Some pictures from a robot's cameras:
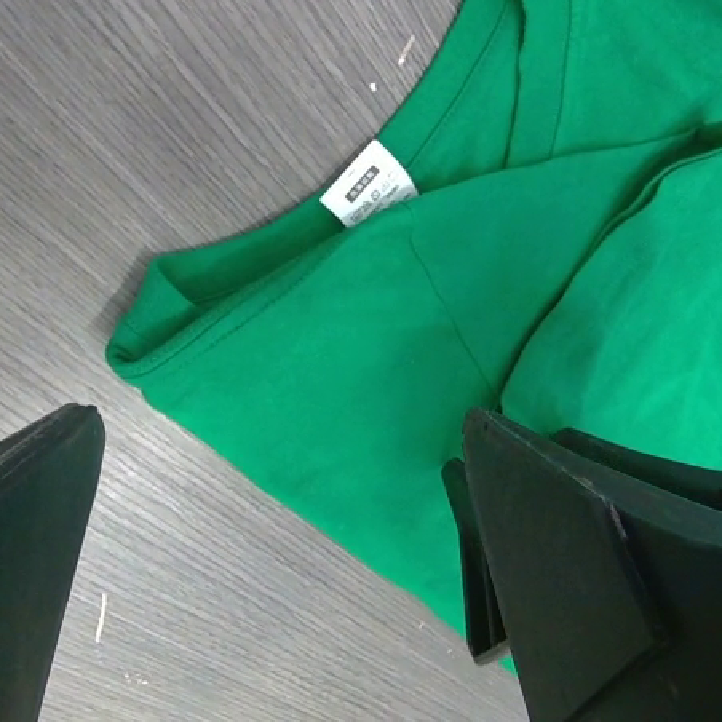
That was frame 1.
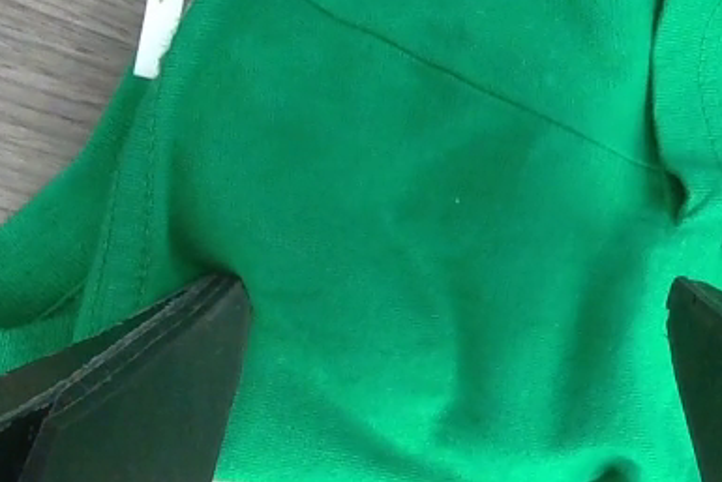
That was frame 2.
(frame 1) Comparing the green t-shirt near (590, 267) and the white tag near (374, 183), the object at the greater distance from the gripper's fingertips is the green t-shirt.
